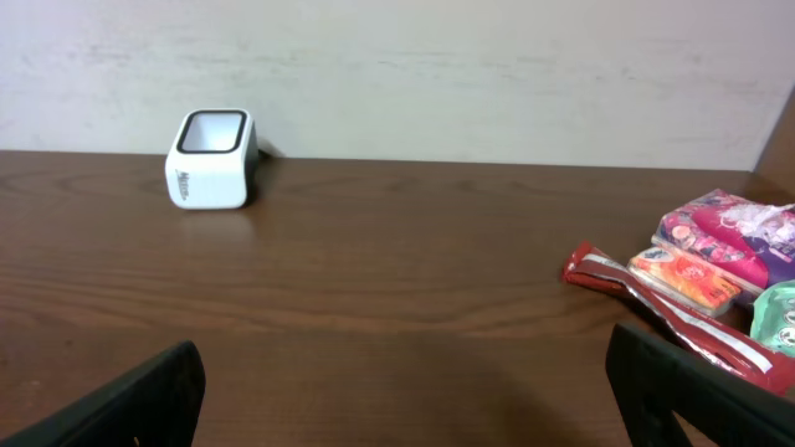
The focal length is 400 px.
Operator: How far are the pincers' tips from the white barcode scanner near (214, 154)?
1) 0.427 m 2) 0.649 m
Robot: 1) 0.427 m
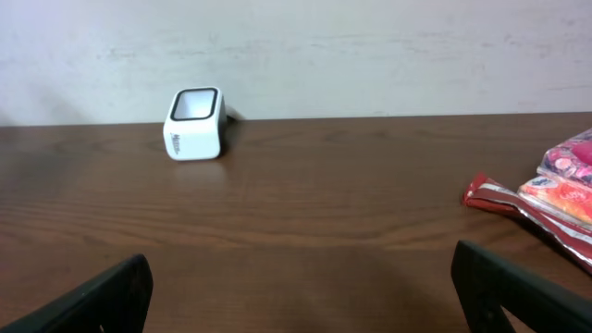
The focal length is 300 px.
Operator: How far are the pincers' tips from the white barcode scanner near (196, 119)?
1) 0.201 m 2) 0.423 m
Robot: 2) 0.423 m
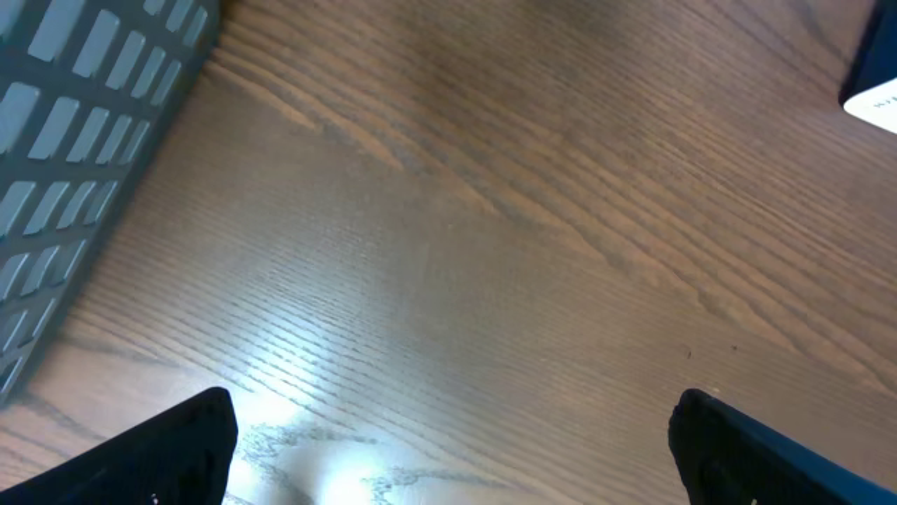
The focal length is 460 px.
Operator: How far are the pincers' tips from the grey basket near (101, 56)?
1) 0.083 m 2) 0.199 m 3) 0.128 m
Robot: 2) 0.199 m
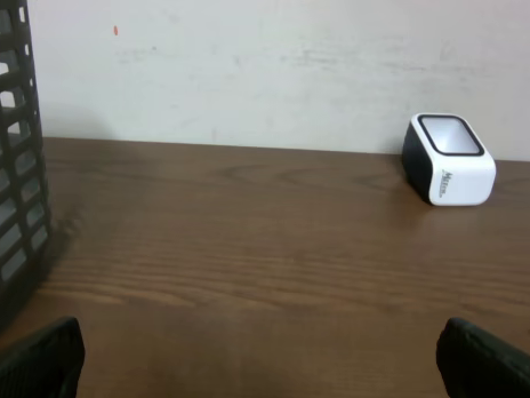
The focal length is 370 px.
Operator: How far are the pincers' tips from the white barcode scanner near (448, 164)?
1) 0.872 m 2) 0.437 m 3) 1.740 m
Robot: 2) 0.437 m
